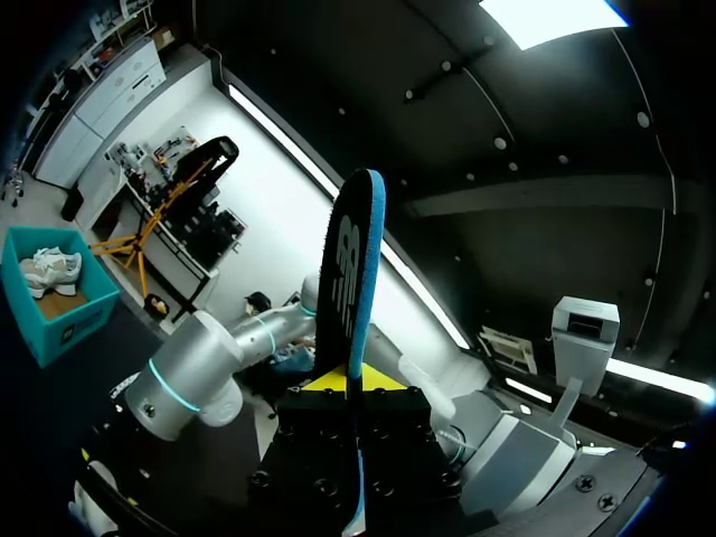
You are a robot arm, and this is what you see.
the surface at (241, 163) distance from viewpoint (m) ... 2.60
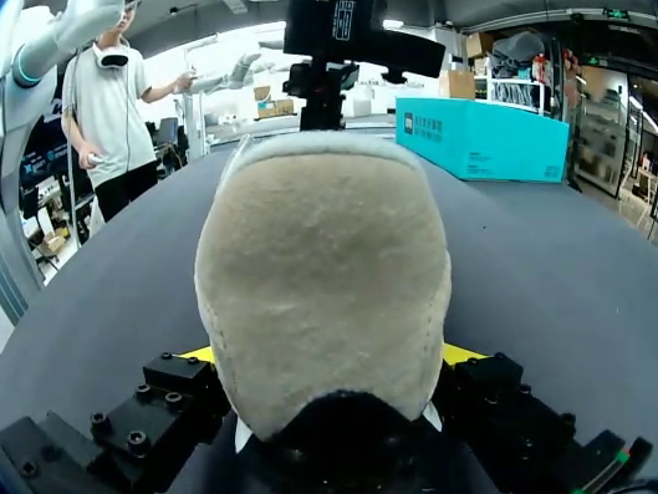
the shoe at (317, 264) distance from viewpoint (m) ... 0.06
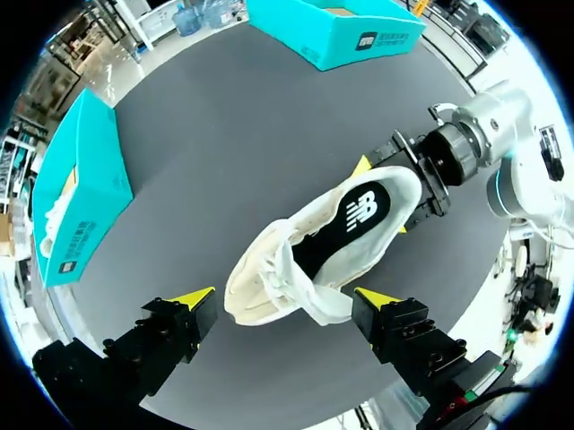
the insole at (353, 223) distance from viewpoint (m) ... 0.24
